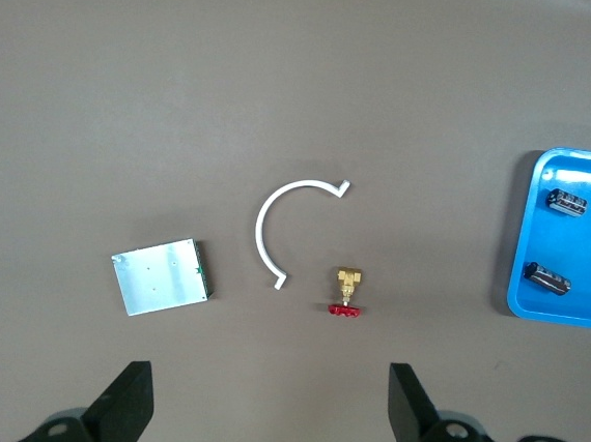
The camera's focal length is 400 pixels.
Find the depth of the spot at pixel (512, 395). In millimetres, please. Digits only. 657
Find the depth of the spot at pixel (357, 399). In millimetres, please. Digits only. 663
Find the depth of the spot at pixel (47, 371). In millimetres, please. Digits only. 668
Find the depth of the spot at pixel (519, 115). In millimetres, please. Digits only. 613
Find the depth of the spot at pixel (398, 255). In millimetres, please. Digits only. 637
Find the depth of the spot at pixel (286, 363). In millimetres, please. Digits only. 659
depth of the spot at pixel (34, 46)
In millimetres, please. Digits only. 616
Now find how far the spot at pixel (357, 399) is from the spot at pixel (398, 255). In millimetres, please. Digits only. 253
